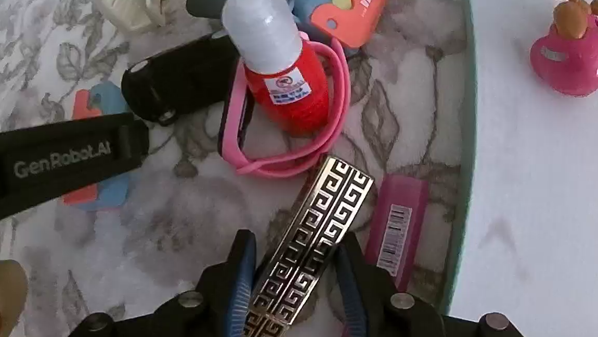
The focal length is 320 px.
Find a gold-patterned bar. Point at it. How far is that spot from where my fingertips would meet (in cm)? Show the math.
Where the fingertips would meet: at (294, 244), depth ≈ 12.9 cm
Gold-patterned bar: at (331, 199), depth ≈ 11.7 cm
Ahead = object depth − fingertip depth = 11.7 − 12.9 = -1.2 cm
Right of the fingertips ≈ 1.3 cm
Down from the fingertips ≈ -2.1 cm
Total distance = √(ahead² + right² + down²) = √((-1.2)² + 1.3² + (-2.1)²) = 2.7 cm
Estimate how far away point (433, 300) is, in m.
0.113
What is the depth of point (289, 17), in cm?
8.6
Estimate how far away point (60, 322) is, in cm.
14.1
